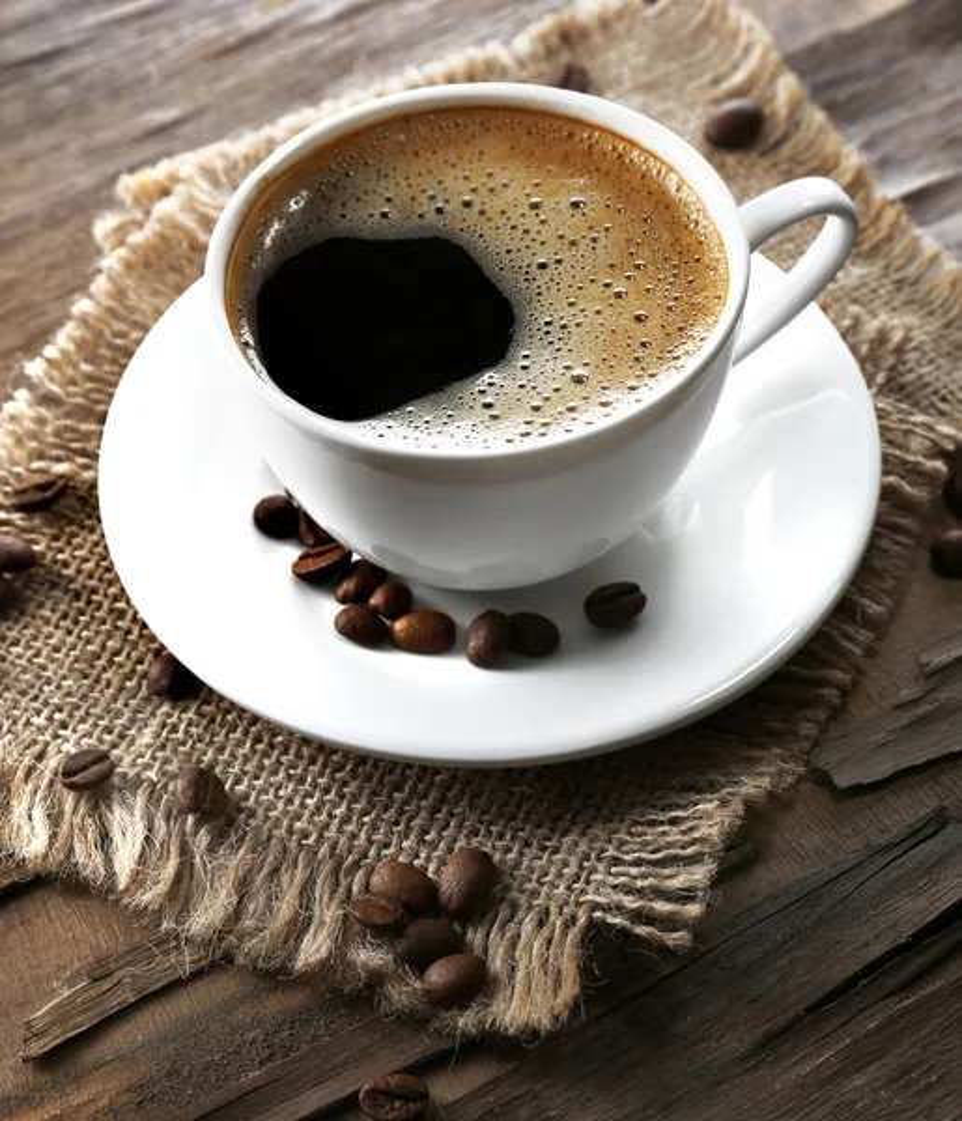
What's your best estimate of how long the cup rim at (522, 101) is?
It's about 10 centimetres long.
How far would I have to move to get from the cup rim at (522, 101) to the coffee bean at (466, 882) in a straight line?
About 15 centimetres, straight-line.
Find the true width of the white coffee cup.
9 centimetres
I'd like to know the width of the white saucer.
I'd say 14 centimetres.
